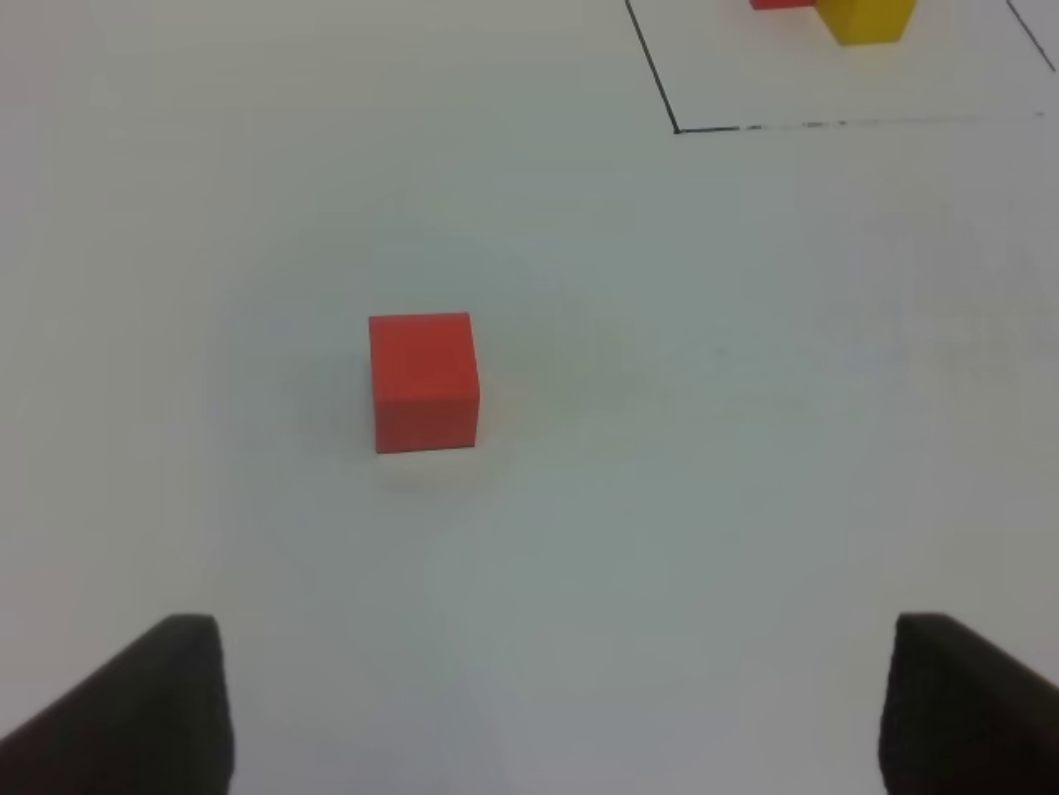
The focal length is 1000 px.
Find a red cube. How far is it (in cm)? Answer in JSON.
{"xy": [424, 381], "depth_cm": 35.4}
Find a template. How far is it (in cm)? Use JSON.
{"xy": [761, 83], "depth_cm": 53.5}
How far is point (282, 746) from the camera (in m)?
0.322
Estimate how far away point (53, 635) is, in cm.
33.8
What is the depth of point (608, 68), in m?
0.532
